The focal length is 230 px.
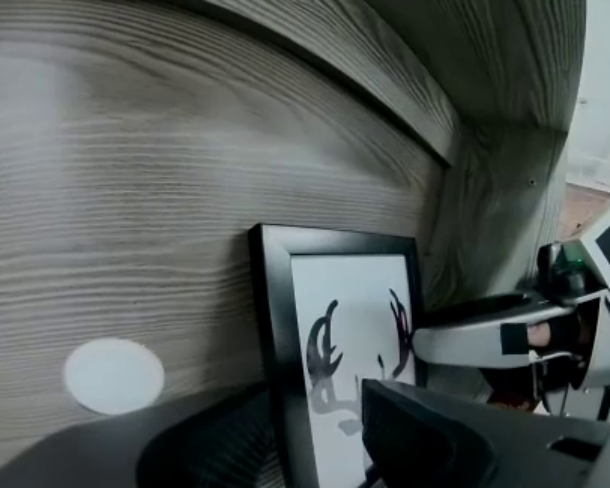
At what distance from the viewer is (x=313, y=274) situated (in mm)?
110

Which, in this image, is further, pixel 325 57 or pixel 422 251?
pixel 422 251

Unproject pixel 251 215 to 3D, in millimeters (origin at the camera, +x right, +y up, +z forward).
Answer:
(-26, 14, 110)

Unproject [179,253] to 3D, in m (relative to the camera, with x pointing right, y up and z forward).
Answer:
(-0.054, -0.003, 0.092)

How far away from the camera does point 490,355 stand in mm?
100

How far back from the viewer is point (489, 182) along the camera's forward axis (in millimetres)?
200

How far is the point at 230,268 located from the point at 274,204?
0.04 meters

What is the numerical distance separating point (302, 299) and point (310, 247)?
0.03 m

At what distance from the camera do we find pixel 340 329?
11.5 centimetres

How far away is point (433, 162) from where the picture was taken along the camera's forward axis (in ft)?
0.71

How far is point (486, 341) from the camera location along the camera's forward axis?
103 millimetres

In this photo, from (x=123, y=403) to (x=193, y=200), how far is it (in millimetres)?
107

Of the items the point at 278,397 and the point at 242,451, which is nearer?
the point at 242,451

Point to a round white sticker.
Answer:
(111, 376)

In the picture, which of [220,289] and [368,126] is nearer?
[220,289]

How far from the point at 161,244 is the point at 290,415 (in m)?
0.10

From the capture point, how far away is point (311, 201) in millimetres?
131

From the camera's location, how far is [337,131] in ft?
0.43
